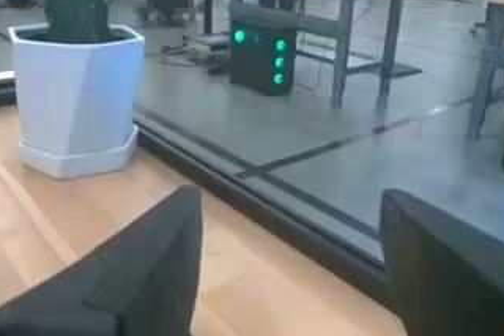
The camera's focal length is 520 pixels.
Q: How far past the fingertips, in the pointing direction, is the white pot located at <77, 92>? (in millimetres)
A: 393 millimetres
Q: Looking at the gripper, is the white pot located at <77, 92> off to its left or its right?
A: left
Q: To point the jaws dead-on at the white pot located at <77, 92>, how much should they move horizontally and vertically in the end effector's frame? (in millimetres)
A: 174 millimetres left, then 77 millimetres down
